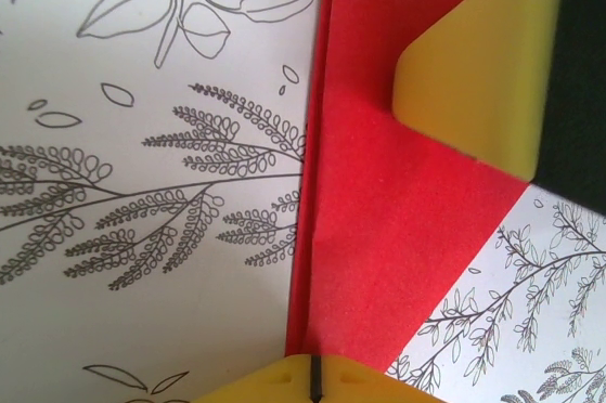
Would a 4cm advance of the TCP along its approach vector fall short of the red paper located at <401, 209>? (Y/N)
N
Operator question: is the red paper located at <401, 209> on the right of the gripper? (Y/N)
Y
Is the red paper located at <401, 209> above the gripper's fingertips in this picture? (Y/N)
Y.
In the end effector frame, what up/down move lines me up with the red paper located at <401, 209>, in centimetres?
Move 2.9cm up.
